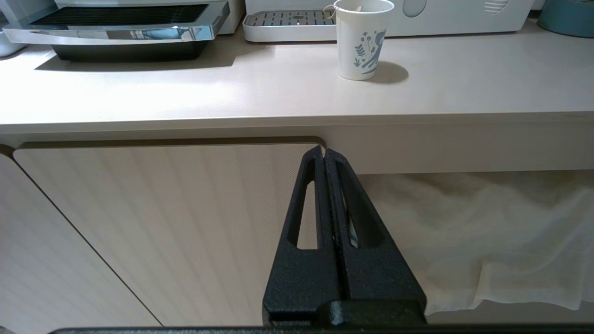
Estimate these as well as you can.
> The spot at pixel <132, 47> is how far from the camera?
~17.9 inches
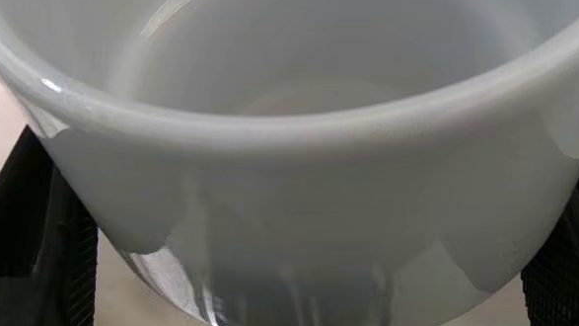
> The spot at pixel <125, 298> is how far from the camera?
~34.9 inches
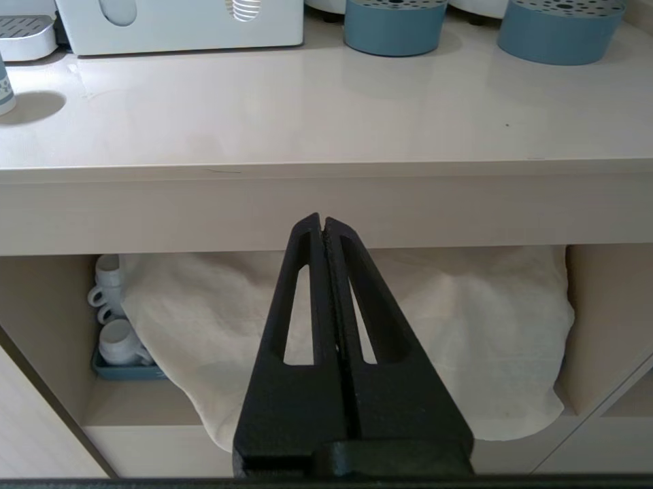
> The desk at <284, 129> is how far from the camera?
~15.6 inches
